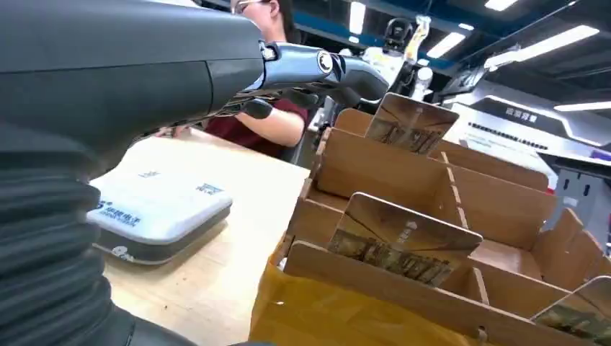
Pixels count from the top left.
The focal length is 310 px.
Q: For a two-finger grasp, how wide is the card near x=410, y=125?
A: 0.050 m
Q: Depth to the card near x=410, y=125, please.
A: 0.219 m
